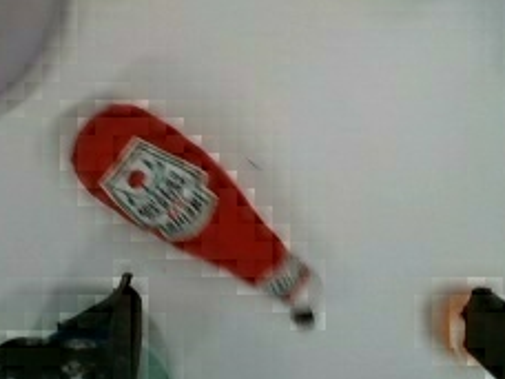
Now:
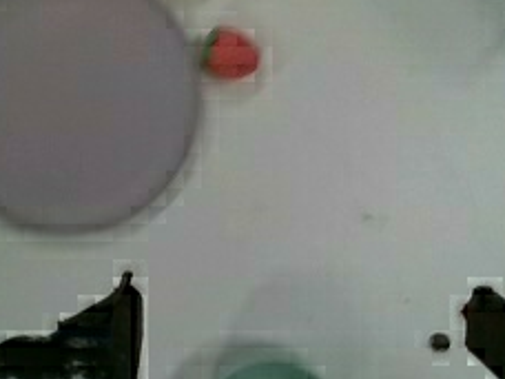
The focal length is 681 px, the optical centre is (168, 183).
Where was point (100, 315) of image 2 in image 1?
on the gripper
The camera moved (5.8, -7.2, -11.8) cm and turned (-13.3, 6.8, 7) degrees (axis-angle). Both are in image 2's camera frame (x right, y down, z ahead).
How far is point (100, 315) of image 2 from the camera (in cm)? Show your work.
Same point in image 1: it moves with the camera, so can't triangulate
Depth by eye ~ 13.4 cm
